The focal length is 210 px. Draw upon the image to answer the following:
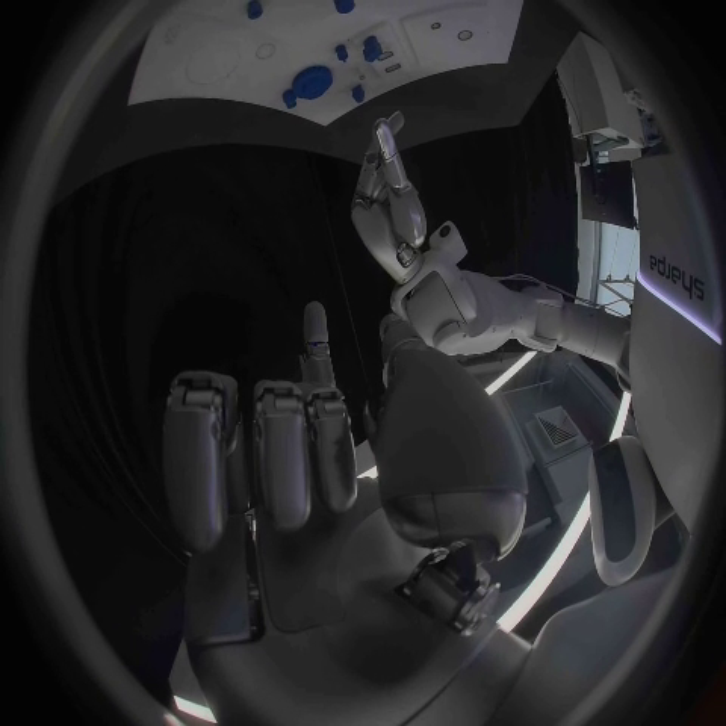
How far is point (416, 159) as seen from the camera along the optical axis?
62.7 cm

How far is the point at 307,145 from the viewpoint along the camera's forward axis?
0.396 metres

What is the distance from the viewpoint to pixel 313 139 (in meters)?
0.375

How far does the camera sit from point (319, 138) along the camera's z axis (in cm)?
37.9

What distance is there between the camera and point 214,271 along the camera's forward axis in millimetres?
559

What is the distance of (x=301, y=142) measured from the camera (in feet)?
1.211
